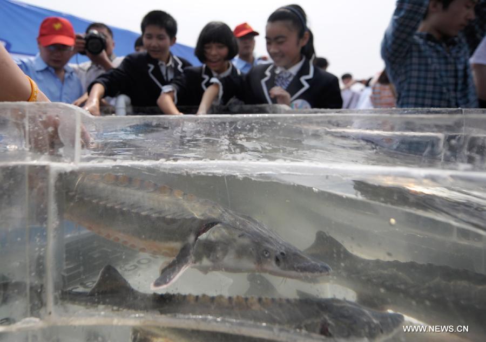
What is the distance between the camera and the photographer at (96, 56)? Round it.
Somewhere near 265cm.
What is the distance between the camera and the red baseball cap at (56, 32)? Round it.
Somewhere near 250cm.
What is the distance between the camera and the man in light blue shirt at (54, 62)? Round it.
Somewhere near 254cm.
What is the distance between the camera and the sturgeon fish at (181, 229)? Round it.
Somewhere near 131cm.
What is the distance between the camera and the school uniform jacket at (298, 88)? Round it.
Somewhere near 225cm.
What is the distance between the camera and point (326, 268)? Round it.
Somewhere near 121cm.
